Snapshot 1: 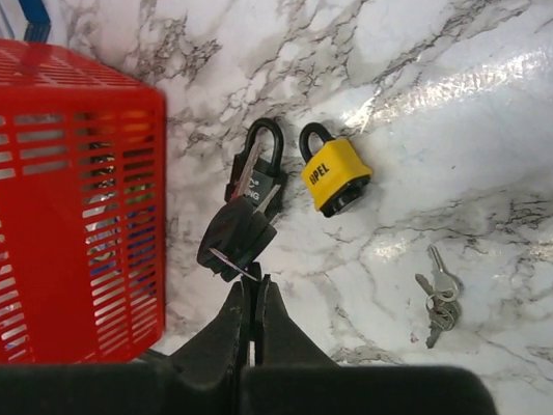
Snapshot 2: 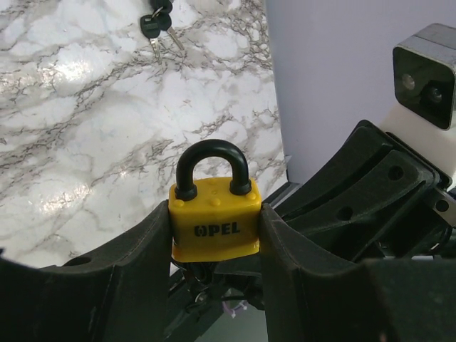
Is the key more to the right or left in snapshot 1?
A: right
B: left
A
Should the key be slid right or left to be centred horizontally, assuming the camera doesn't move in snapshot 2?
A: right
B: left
A
